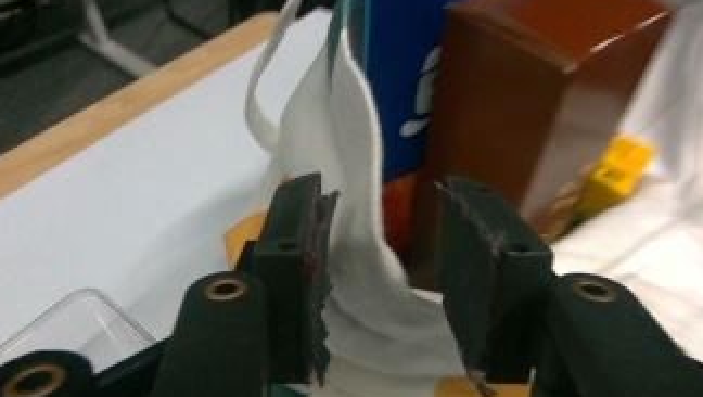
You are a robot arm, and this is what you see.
Prompt: Camera-to-spot at pixel <22, 74> range?
Response: 154.7 centimeters

Prompt: Need to know the nearer one: the spot at pixel <33, 239> or the spot at pixel <547, 148>.
Response: the spot at pixel <547, 148>

Prompt: Estimate how far from the lens the spot at pixel <283, 202> is.
Response: 9.3 centimeters

Prompt: Out of the spot at pixel <55, 289> and the spot at pixel <44, 81>, which is closer in?
Response: the spot at pixel <55, 289>

Prompt: In three-dimensional space, how far apart are the spot at pixel <547, 148> and the spot at pixel <55, 289>?
Response: 29.4 centimeters

Prompt: Where along the depth axis is the spot at pixel <298, 211>, counting from the camera?
Response: 8.9 centimeters

Prompt: What's the distance between the spot at pixel <298, 211> and the spot at pixel <44, 81>?
Response: 179.6 centimeters

